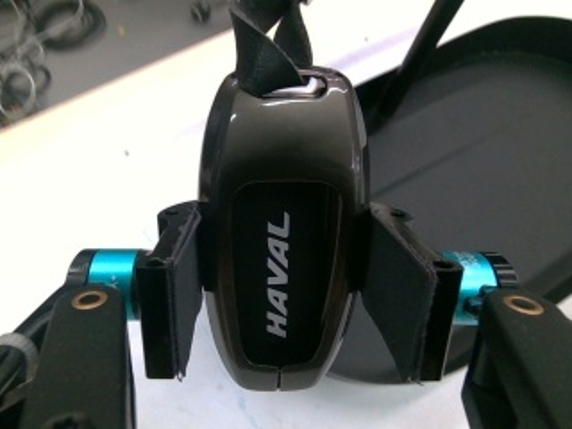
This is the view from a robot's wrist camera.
[INFO] the key fob measured width: 3 cm
[INFO] camera-to-key fob distance: 8 cm
